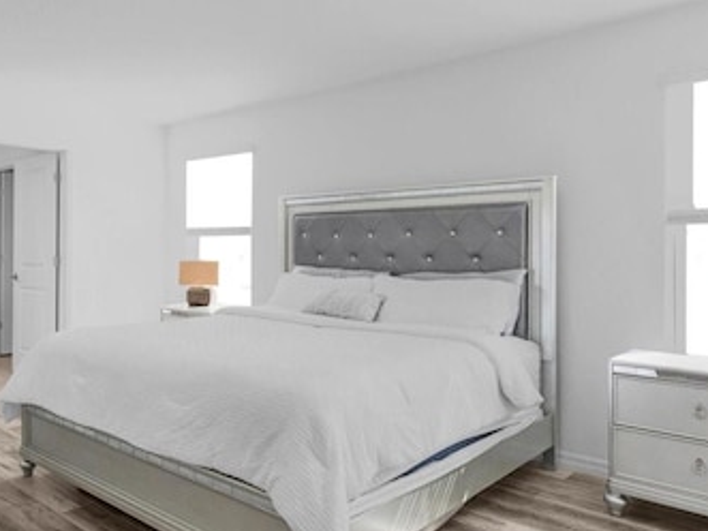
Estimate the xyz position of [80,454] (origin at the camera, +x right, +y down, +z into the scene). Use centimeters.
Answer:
(-125, 87, 288)

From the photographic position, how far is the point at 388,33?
12.1 ft

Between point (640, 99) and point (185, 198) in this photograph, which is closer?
point (640, 99)

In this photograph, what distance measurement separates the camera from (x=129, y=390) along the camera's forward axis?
2616 mm

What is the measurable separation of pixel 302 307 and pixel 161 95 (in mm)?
2062

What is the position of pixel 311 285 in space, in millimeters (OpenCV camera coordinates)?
(-295, 130, 4338)

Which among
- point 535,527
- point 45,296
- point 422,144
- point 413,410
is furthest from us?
point 45,296

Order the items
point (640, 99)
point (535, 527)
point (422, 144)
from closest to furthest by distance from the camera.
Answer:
point (535, 527), point (640, 99), point (422, 144)

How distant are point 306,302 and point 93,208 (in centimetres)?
235

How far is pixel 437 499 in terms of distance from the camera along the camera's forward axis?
276cm

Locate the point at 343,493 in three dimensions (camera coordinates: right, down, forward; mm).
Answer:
(-45, 698, 2094)

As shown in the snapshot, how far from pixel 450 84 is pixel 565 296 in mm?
1445

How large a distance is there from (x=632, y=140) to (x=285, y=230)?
2332mm

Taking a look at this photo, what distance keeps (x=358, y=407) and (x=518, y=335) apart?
1.84 meters

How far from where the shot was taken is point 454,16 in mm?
3479

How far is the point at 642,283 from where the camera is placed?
3.67 meters

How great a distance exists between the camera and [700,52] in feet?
11.5

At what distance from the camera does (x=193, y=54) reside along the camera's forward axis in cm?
390

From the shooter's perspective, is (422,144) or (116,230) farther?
(116,230)

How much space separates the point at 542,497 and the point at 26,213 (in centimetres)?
462

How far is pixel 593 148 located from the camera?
3791 mm

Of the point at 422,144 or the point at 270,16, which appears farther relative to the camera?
the point at 422,144

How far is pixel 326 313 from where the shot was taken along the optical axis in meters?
3.98
